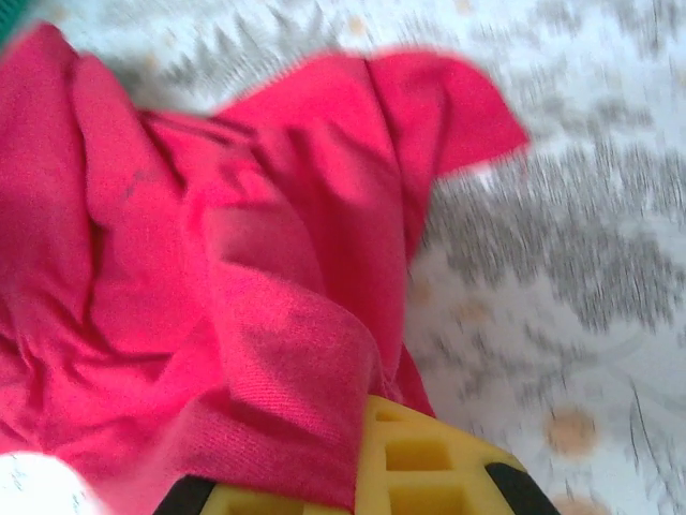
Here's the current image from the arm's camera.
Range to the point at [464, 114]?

About 25.3 centimetres from the camera.

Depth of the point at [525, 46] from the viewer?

26.8 centimetres.

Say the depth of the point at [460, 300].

21.6 centimetres from the camera.

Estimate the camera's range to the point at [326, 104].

I'd say 26.7 centimetres.

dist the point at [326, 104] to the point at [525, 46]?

About 13.5 centimetres.

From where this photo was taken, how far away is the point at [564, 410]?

Looks like 18.6 centimetres.

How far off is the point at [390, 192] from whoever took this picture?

Approximately 23.5 centimetres.

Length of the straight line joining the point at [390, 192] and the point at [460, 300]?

It comes to 7.0 centimetres.

